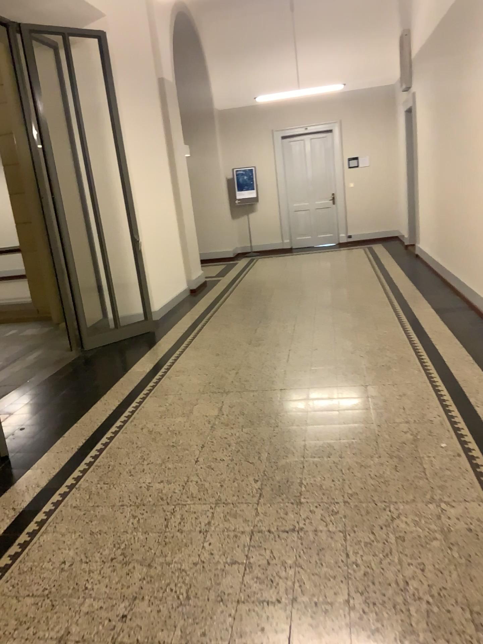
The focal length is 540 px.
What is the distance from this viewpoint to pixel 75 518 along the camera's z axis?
260 centimetres

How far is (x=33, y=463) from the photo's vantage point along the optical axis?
320cm

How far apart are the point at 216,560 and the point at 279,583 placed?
0.29 m

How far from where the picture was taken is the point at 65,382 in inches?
179

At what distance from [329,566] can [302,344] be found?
2801mm

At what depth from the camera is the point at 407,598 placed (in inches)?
73.9

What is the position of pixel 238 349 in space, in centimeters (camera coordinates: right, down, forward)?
(-1, 31, 481)

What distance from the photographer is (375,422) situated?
3193 mm

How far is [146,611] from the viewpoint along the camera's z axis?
6.42 ft

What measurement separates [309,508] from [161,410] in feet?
5.17

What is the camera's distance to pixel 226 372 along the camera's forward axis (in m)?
4.31

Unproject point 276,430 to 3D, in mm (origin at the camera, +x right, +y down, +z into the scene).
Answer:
(219, 695, 3238)

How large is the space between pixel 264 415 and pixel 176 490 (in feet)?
3.03

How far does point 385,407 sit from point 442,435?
1.59ft

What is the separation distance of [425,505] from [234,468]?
0.98 m

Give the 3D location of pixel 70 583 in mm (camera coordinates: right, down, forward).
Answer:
(-683, 1080, 2160)

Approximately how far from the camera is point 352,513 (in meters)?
2.37

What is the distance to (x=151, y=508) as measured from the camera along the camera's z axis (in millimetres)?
2596
